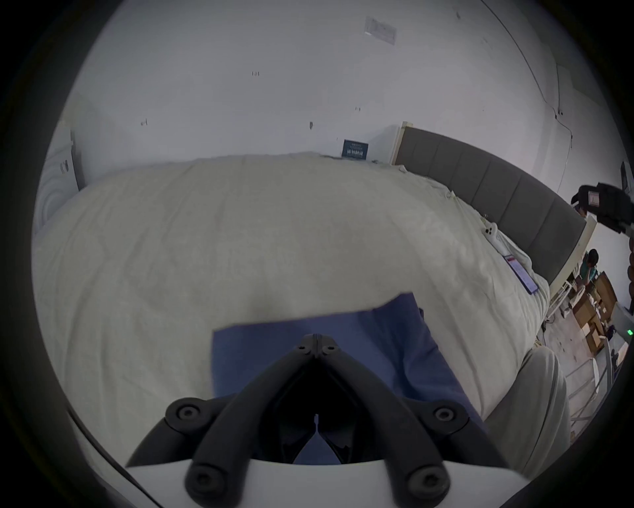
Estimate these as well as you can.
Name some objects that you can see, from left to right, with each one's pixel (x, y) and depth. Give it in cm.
1. dark blue box: [353, 150]; 106.8 cm
2. dark blue cloth: [393, 340]; 18.7 cm

